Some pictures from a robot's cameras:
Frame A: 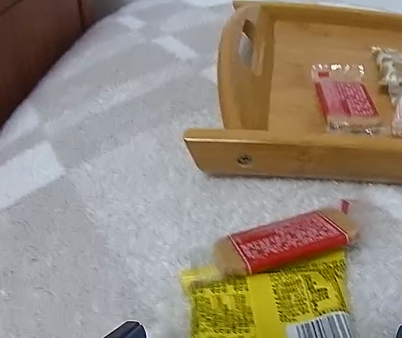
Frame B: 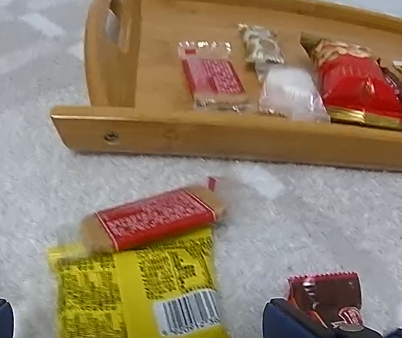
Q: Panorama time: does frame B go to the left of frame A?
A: no
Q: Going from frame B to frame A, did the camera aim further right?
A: no
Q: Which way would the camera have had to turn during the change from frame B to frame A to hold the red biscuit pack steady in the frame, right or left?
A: right
